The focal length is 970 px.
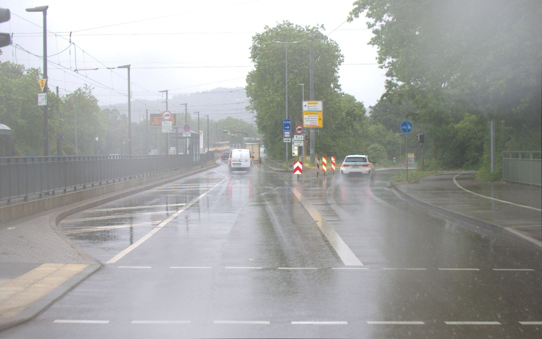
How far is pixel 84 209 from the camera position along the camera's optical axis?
23746 mm

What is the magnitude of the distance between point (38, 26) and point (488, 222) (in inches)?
469

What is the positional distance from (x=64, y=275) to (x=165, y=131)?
146 ft

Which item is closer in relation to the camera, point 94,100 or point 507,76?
point 94,100

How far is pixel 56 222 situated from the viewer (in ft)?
62.0

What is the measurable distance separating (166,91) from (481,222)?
3744 cm

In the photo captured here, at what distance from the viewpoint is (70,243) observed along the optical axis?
48.1 ft

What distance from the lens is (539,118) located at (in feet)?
125

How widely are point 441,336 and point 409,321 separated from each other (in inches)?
25.3

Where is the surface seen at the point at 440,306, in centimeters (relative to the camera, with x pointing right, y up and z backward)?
(170, -139, -963)

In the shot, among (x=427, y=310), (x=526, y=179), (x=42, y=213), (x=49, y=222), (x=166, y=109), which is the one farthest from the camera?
(x=166, y=109)

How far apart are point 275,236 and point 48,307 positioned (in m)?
47.5

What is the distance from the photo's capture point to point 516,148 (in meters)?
48.0

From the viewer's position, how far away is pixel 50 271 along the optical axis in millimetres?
11879

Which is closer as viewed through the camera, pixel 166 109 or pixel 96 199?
pixel 96 199

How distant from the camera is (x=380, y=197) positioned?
5293 centimetres

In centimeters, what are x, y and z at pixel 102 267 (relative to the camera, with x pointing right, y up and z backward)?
(-216, -130, -1249)

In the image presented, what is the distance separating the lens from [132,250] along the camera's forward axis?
14.8 metres

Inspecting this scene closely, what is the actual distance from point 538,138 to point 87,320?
32.2 meters

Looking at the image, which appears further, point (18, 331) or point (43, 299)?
point (43, 299)

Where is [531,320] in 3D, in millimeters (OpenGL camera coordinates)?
(2406, -1403, -8862)

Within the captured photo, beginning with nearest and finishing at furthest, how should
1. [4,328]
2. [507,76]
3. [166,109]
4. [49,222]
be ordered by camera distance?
[4,328] → [49,222] → [507,76] → [166,109]

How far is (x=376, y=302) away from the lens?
32.4 ft
